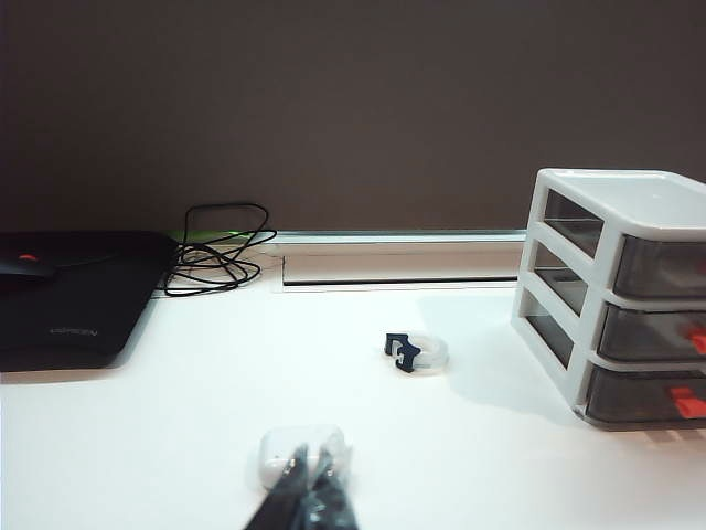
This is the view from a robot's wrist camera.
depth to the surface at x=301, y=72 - 620 mm
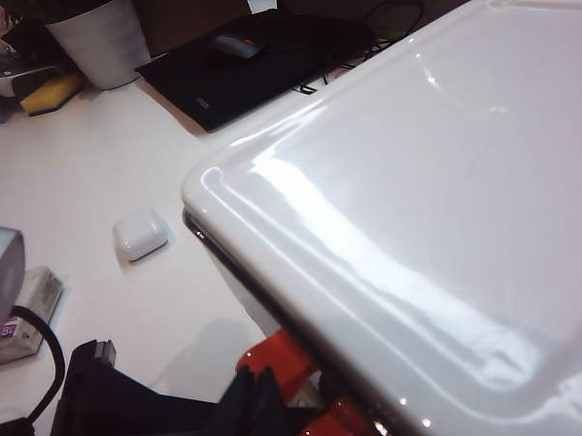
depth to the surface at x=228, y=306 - 321 mm
